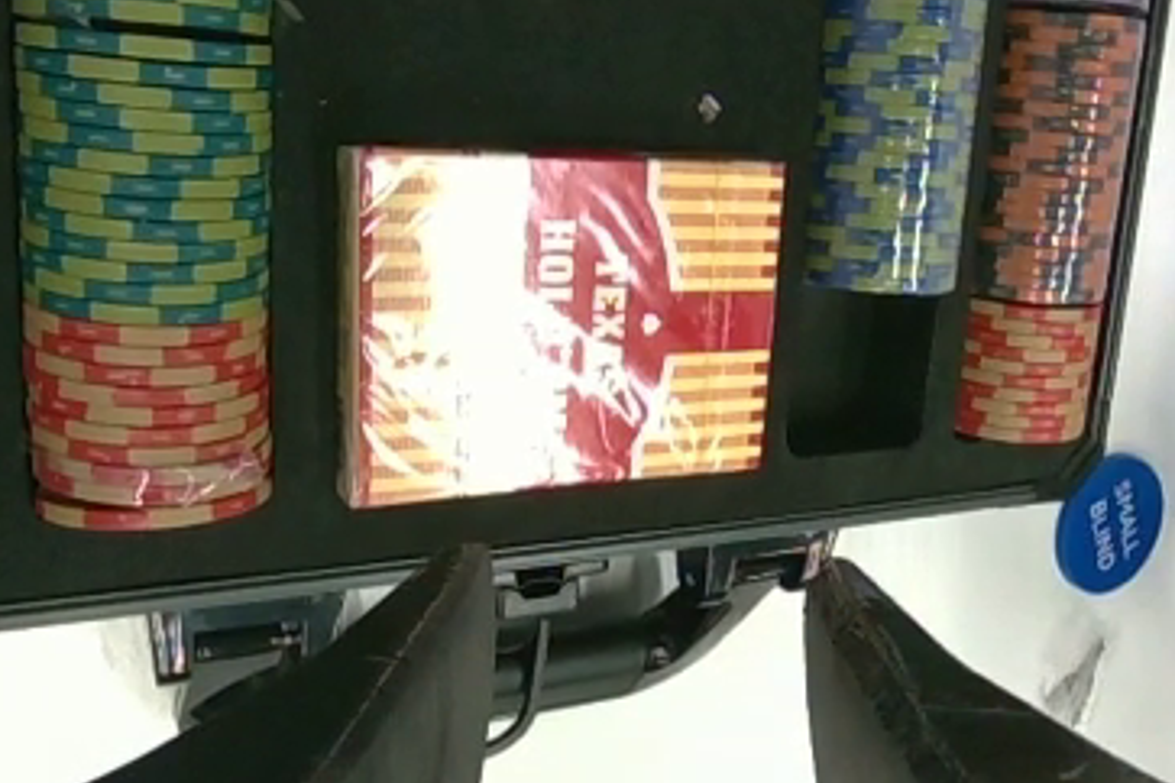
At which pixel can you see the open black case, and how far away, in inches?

<558, 40>, 9.3 inches

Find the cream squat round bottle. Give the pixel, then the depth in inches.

Cream squat round bottle not visible.

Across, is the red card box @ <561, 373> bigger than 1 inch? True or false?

True.

